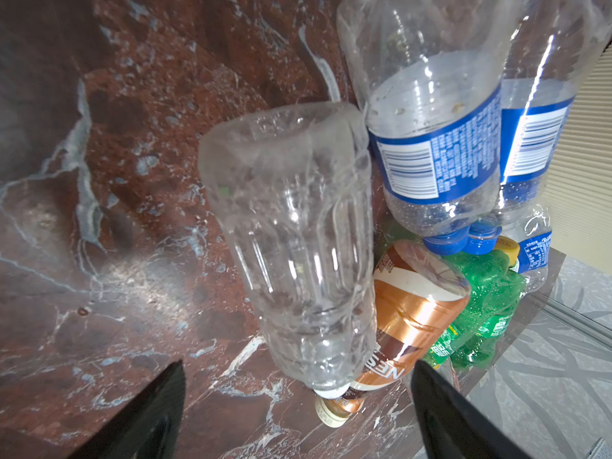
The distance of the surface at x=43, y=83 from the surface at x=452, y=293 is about 205 mm.
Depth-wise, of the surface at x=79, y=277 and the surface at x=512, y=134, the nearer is the surface at x=79, y=277.
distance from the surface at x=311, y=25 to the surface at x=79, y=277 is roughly 140 mm
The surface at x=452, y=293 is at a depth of 159 mm.
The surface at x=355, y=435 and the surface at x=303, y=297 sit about 369 mm from each other.
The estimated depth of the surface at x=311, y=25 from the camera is 113 mm.
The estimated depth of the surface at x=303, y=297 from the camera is 90 mm.
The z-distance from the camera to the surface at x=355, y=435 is 359 mm.
